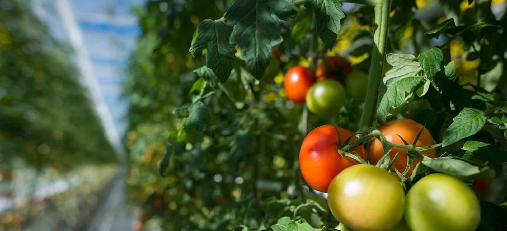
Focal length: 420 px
Tell me the width of the ripening tomato at (325, 156) in the real world. Measure in inches. No need to be exact. Spell it out. three inches
5 inches: is the green tomato at (326, 98) wider than that? Return a boolean. false
Which one's nearer, the ripening tomato at (325, 156) or the tomato leaf at (455, 167)? the tomato leaf
How far do you reckon the green tomato at (326, 98) is from the tomato leaf at (455, 167) in inches? No need to be exact. Spell it out. eleven inches
Please determine how far apart the tomato cluster at (325, 85) and the ripening tomato at (325, 156) are. Measure in inches. No need to be exact. Spell it out. nine inches
Say the depth of the tomato cluster at (325, 85). Measure in inches. No need to be exact. Spell it out. twenty-five inches
